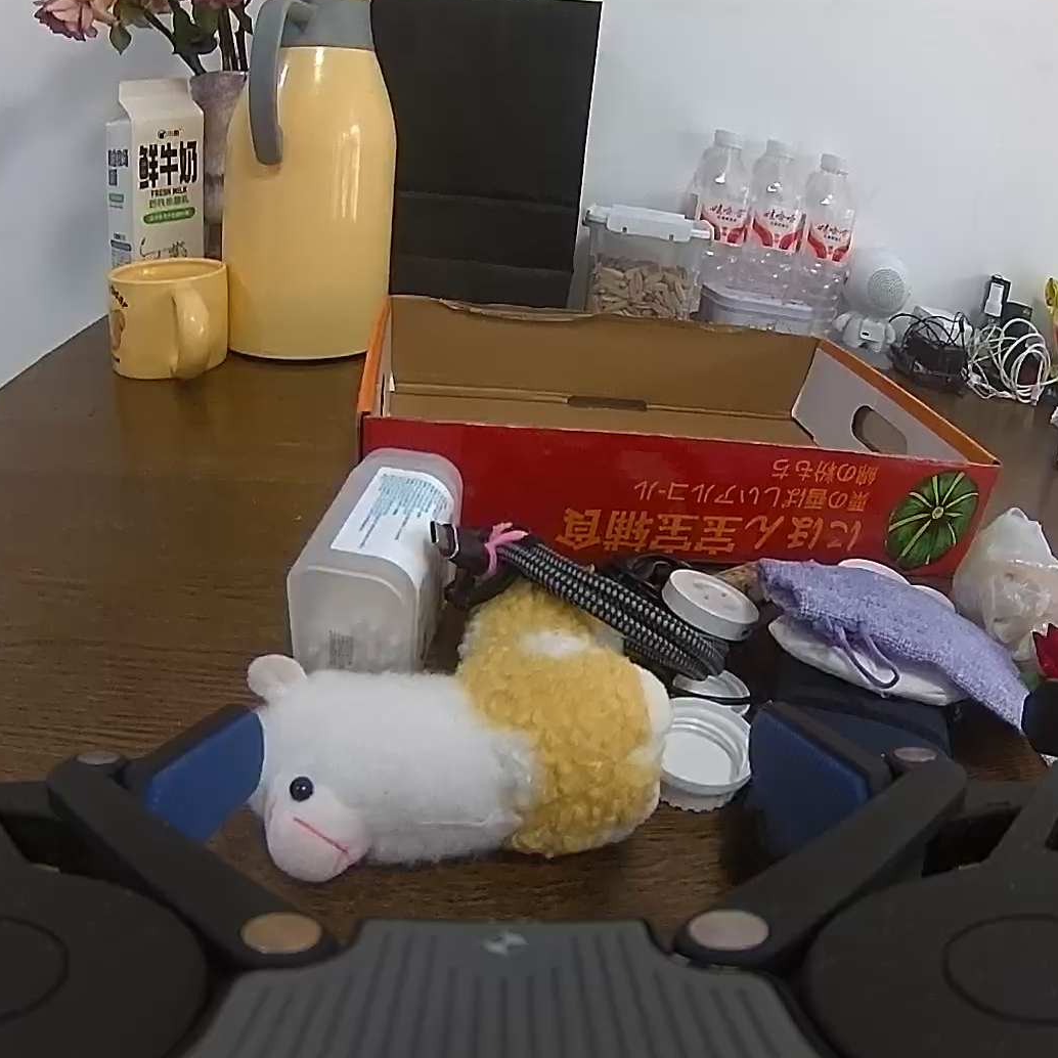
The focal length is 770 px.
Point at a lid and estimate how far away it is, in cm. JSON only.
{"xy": [697, 598], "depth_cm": 29.1}
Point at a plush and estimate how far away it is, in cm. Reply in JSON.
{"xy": [532, 750], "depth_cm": 18.5}
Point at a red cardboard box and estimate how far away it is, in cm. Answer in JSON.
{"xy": [703, 473], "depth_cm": 32.8}
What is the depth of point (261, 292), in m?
0.552
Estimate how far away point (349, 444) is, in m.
0.454
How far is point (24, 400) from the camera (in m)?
0.477
